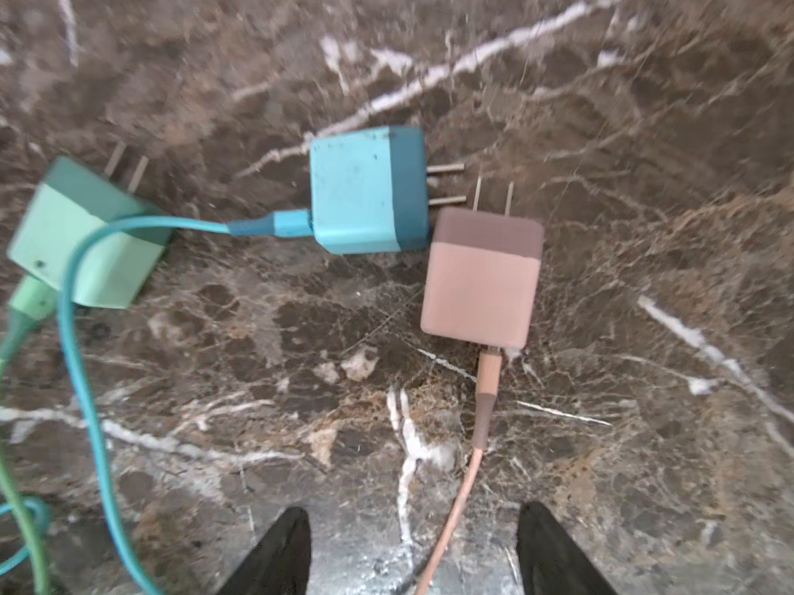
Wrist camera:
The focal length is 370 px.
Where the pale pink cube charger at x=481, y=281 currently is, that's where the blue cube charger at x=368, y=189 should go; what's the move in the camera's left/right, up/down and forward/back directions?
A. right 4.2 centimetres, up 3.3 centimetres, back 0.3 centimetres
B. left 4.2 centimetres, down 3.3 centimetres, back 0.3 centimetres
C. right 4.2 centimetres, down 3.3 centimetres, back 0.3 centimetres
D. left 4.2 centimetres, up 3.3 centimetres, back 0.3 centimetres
C.
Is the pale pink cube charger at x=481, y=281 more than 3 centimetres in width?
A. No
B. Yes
B.
